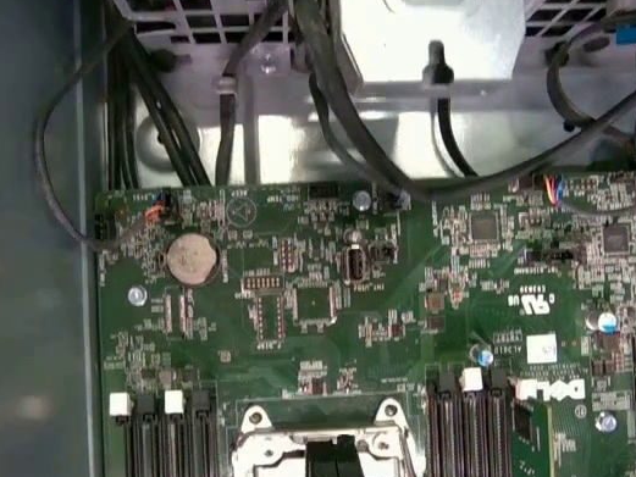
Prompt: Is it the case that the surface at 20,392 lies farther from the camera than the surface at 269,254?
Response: no

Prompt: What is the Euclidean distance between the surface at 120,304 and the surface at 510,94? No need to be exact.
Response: 196 mm

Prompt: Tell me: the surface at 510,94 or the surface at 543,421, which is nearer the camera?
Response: the surface at 543,421

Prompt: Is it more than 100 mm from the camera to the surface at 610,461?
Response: yes

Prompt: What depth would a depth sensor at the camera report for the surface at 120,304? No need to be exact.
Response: 196 mm

